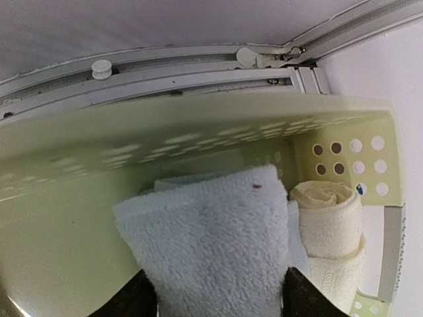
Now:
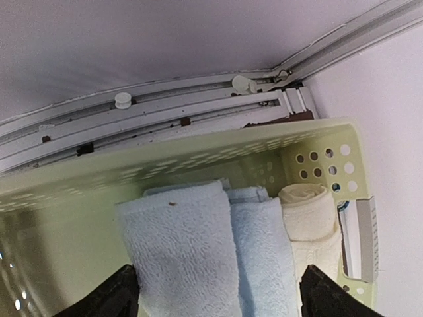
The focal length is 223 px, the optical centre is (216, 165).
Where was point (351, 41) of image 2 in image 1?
[378, 18]
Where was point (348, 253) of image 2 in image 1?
hidden
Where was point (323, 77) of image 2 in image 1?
[341, 58]
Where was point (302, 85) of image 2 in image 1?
[316, 65]
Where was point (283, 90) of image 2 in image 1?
[296, 68]
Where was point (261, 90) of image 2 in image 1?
[270, 66]
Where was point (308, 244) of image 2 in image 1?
[328, 262]
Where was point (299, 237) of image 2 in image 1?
[318, 252]
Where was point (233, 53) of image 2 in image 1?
[240, 18]
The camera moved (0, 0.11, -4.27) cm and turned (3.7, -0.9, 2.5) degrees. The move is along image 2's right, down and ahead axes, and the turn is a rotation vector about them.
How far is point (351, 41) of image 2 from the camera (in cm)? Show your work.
In image 1: (378, 18)
Lens distortion: too large to triangulate
Depth by eye ≈ 19.2 cm
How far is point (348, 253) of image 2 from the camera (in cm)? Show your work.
In image 1: hidden, so can't triangulate
Depth by eye ≈ 27.7 cm
